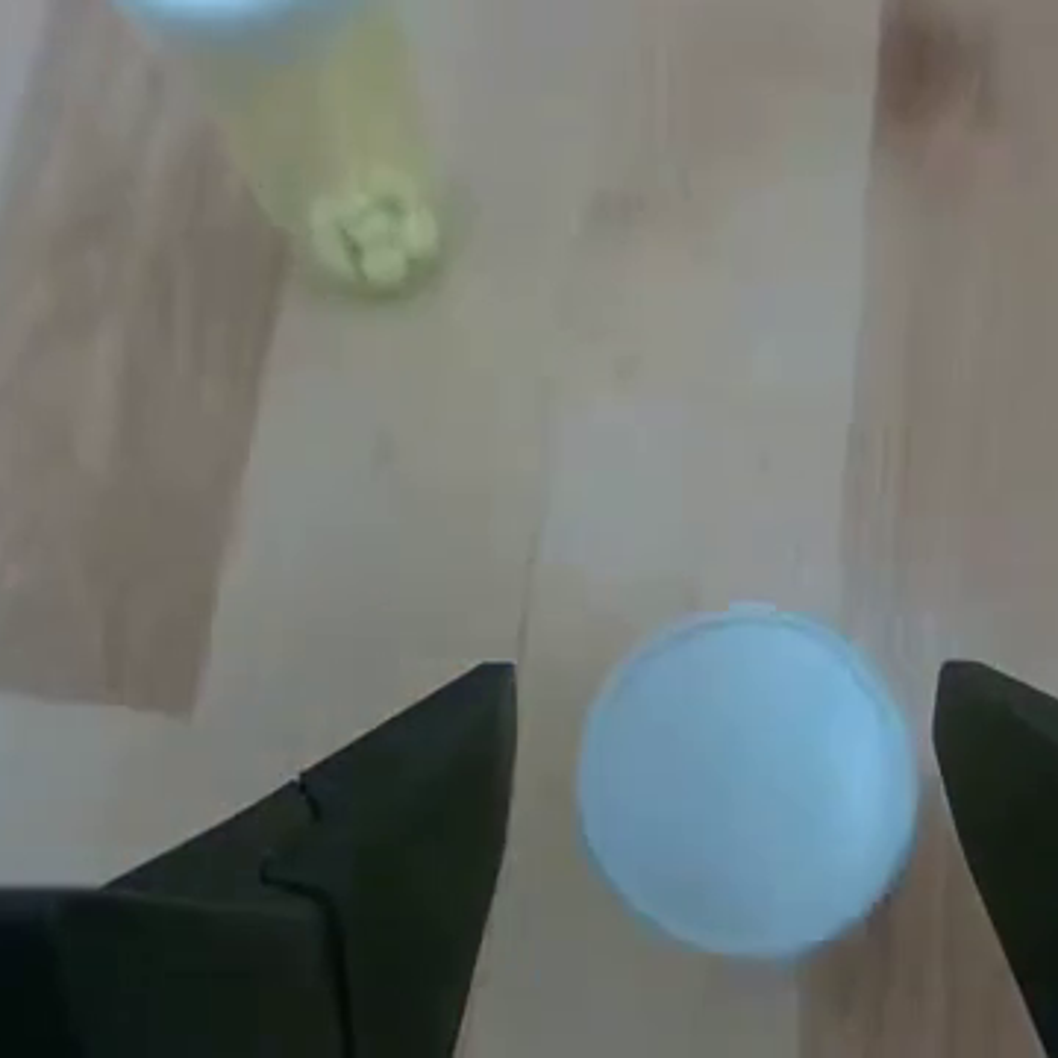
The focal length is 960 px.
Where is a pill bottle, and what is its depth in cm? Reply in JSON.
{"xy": [750, 792], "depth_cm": 7.7}
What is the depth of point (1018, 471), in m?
0.145
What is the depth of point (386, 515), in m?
0.141
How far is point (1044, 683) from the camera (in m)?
0.138
